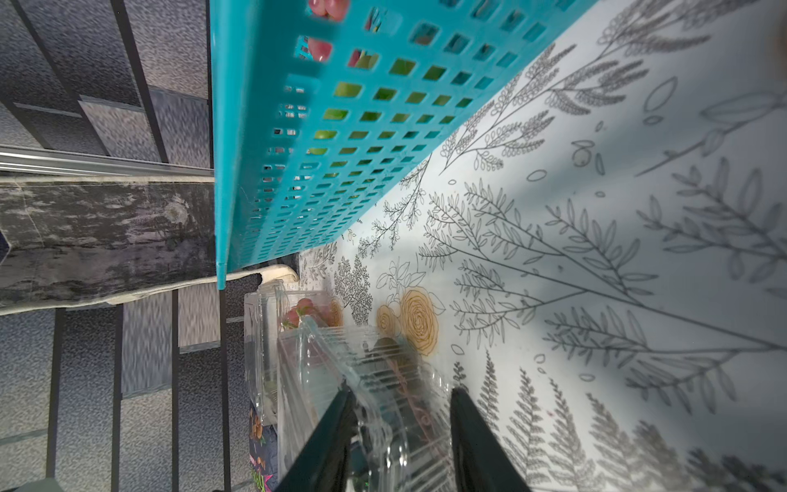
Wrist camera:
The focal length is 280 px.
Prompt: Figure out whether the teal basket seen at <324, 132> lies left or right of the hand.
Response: Left, that's it.

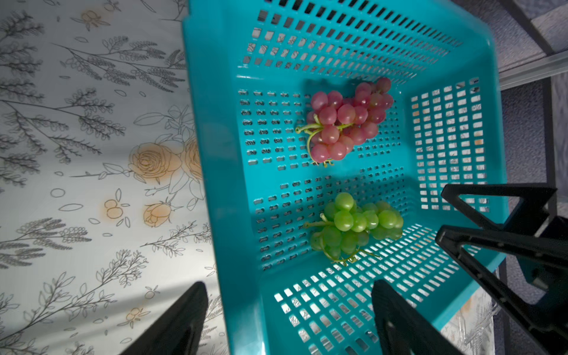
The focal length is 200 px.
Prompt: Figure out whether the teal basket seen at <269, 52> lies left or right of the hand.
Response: Left, that's it.

